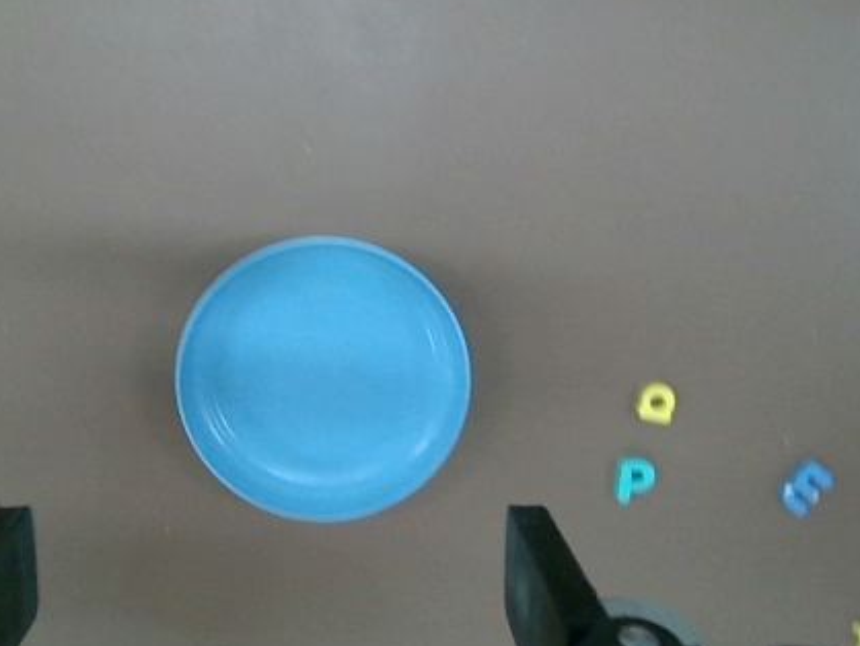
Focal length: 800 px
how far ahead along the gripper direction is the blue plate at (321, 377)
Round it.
Still 38 cm.
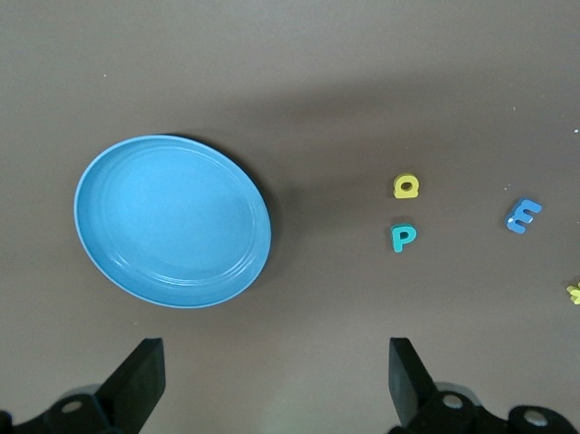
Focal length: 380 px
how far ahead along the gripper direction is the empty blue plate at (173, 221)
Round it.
Still 24 cm.
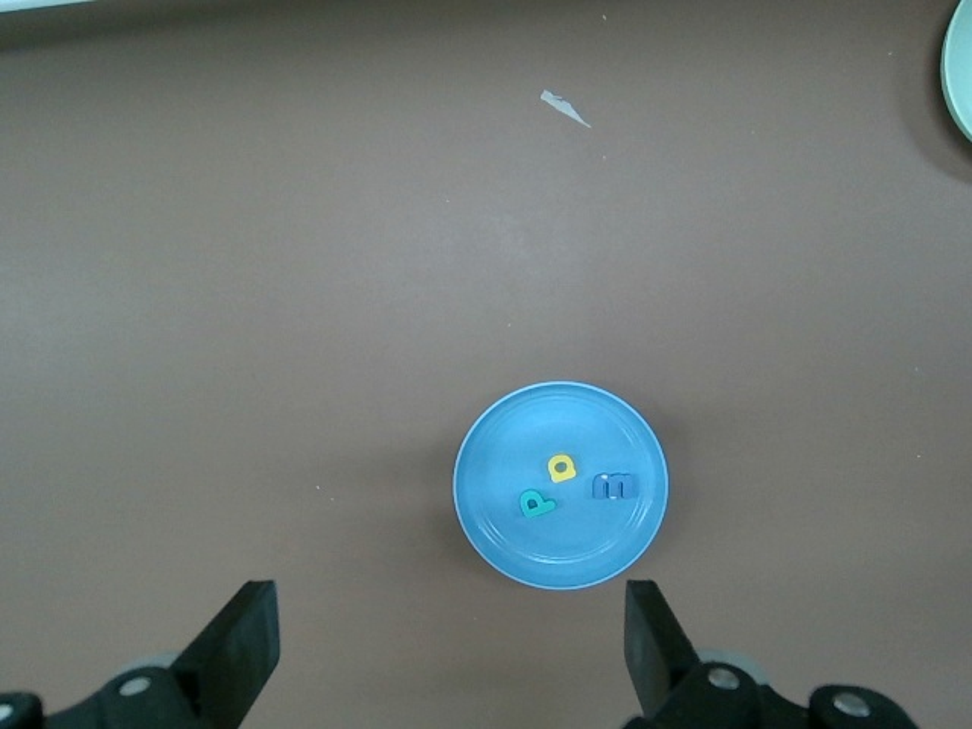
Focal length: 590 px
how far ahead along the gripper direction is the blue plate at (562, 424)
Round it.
Still 39 cm.
